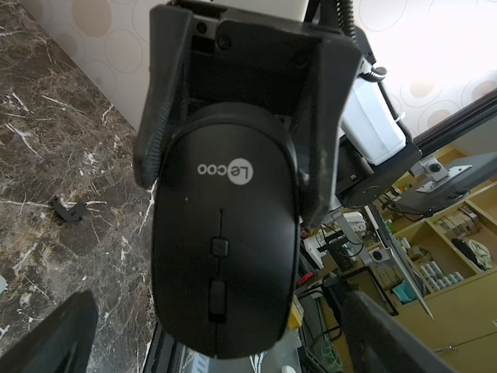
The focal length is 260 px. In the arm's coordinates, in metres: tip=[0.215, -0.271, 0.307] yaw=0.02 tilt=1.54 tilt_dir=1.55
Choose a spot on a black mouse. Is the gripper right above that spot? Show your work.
Black mouse: at (224, 247)
Spot straight below the gripper: (218, 304)
Offset right in the picture ≈ -0.012 m (as if seen from straight overhead; perspective puts the point's pixel right of the landing spot)
Offset up in the picture ≈ 0.009 m
Picture right, in the arm's axes = (cos(yaw), sin(yaw)) = (cos(0.02), sin(0.02)) = (1.000, 0.020)
Picture up, in the arm's axes = (-sin(yaw), cos(yaw)) = (-0.020, 1.000)
Move = offset right × picture right + offset up × picture up = -0.012 × (1.000, 0.020) + 0.009 × (-0.020, 1.000) = (-0.012, 0.009) m
Target = tip + move = (0.215, -0.271) + (-0.012, 0.009) = (0.203, -0.262) m
Distance to move = √((-0.012)² + 0.009²) = 0.015 m
Lined up (within 0.02 m)? 0.015 < 0.02, so yes
